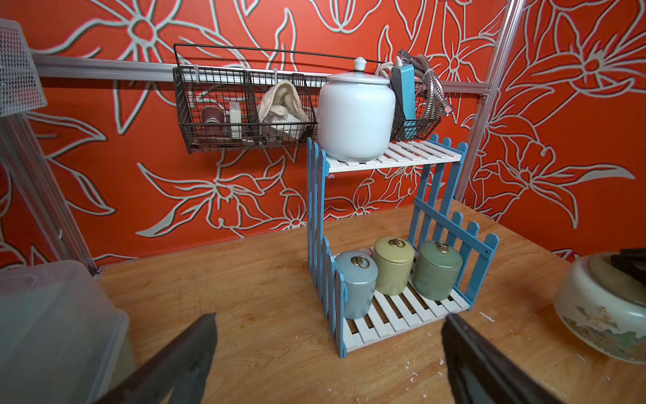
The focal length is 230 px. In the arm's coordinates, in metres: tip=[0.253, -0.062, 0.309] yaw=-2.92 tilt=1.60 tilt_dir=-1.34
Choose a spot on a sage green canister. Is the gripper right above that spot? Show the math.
Sage green canister: at (438, 265)
Where the gripper would land: below the image
Gap right in the image ~ 0.218 m
Gap up in the image ~ 0.272 m
Image right, in the arm's axes = (cos(yaw), sin(yaw)) = (cos(-2.92), sin(-2.92)) = (-0.976, -0.220)
Image up, in the arm's axes = (-sin(yaw), cos(yaw)) = (0.220, -0.976)
Move = gap right * image right + gap up * image up = 0.218 * (-0.976, -0.220) + 0.272 * (0.220, -0.976) = (-0.153, -0.313) m
Goal = tip + move = (0.253, -0.062) + (-0.153, -0.313) = (0.100, -0.375) m
Length of the move = sqrt((-0.153)**2 + (-0.313)**2) = 0.348 m
Lined up (within 0.02 m)? 0.348 >= 0.02, so no
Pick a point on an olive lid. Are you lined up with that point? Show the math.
Olive lid: at (393, 248)
Where the gripper would land: below the image
Gap right in the image ~ 0.138 m
Gap up in the image ~ 0.298 m
Image right, in the arm's axes = (cos(yaw), sin(yaw)) = (cos(-2.92), sin(-2.92)) = (-0.976, -0.220)
Image up, in the arm's axes = (-sin(yaw), cos(yaw)) = (0.220, -0.976)
Move = gap right * image right + gap up * image up = 0.138 * (-0.976, -0.220) + 0.298 * (0.220, -0.976) = (-0.069, -0.321) m
Goal = tip + move = (0.253, -0.062) + (-0.069, -0.321) = (0.184, -0.383) m
Length of the move = sqrt((-0.069)**2 + (-0.321)**2) = 0.328 m
Lined up (within 0.02 m)? 0.328 >= 0.02, so no
